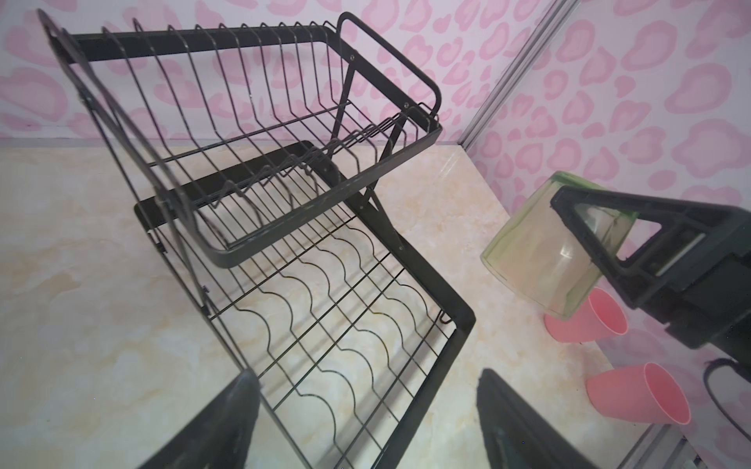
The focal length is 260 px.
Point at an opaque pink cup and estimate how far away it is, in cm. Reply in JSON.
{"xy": [637, 393], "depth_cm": 41.0}
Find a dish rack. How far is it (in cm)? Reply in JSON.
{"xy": [327, 308], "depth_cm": 38.9}
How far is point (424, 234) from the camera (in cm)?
54.8
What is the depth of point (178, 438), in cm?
6.6
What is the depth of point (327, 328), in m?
0.377
